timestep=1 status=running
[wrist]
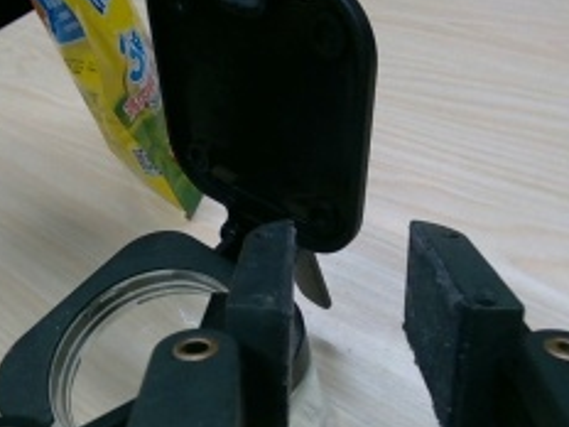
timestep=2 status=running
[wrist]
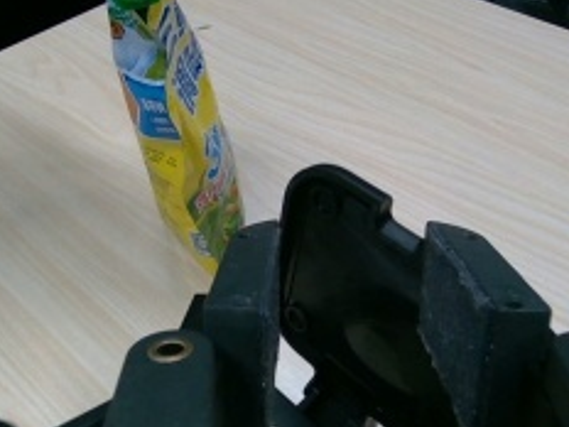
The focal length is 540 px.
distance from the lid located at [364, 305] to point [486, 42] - 407 millimetres
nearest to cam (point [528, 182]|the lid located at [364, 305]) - the lid located at [364, 305]
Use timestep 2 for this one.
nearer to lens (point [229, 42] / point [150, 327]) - point [150, 327]
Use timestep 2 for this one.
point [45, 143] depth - 397 millimetres
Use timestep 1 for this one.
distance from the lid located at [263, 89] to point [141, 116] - 140 millimetres
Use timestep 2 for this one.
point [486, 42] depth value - 476 millimetres
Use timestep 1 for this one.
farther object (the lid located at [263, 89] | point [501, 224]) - point [501, 224]
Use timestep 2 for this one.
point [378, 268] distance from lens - 126 millimetres
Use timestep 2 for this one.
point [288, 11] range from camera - 518 millimetres
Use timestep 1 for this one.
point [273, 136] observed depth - 141 millimetres
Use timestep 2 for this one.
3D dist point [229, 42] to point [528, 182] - 282 millimetres
